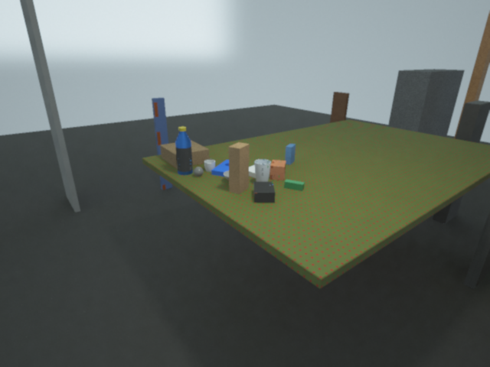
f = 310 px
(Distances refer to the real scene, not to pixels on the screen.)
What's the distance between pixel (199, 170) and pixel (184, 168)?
7 cm
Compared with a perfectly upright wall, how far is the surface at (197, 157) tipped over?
0 deg
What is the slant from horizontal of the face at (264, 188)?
0 deg
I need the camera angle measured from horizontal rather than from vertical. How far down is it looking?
23 deg
